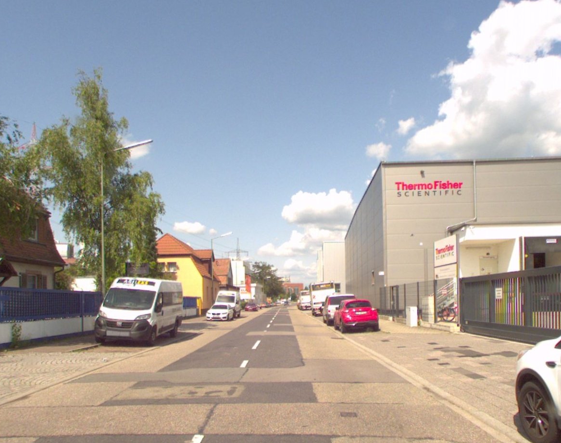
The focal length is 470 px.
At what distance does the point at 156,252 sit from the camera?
146 feet

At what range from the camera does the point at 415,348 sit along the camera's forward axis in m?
13.1

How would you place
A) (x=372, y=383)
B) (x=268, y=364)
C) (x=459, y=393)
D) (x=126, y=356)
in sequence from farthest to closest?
(x=126, y=356)
(x=268, y=364)
(x=372, y=383)
(x=459, y=393)

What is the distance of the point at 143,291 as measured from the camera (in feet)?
58.6

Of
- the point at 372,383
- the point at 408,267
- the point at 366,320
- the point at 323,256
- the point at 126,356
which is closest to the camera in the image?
the point at 372,383

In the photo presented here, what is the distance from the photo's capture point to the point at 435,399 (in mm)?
6911

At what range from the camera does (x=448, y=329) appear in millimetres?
17947

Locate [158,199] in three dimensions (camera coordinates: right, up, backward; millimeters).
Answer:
(-5982, 973, -23291)

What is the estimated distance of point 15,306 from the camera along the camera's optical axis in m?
14.7

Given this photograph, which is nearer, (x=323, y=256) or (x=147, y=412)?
(x=147, y=412)

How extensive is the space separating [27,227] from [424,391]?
1311 cm

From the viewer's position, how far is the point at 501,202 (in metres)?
31.9

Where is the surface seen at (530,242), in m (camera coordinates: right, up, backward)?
(14.77, -1.34, -27.70)

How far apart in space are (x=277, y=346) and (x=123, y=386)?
7.37 metres

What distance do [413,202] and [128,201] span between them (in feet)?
61.9

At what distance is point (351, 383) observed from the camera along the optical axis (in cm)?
809

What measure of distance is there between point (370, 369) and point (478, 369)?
2.15m

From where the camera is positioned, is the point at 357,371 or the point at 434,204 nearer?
the point at 357,371

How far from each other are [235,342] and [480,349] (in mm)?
8184

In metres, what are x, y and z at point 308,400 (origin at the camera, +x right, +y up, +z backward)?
(0.42, -2.65, -6.67)

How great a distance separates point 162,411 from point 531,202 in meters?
31.8

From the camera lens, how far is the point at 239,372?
9.46 metres

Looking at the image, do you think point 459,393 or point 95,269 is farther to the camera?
point 95,269
